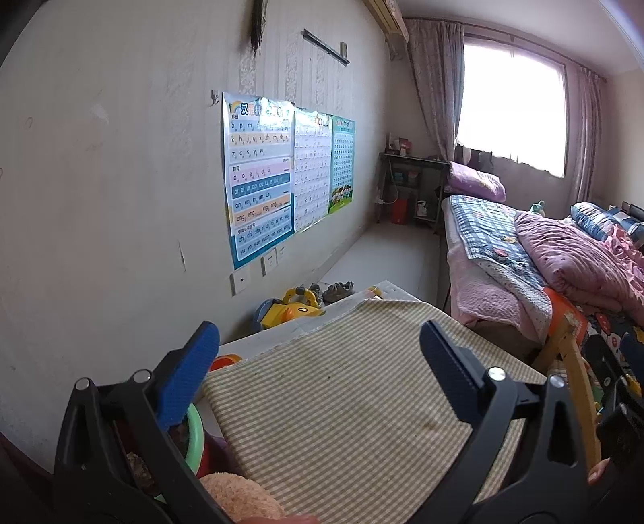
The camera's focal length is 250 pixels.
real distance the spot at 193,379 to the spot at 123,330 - 60.2 cm
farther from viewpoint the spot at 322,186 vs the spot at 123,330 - the spot at 322,186
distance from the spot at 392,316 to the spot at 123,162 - 70.8 cm
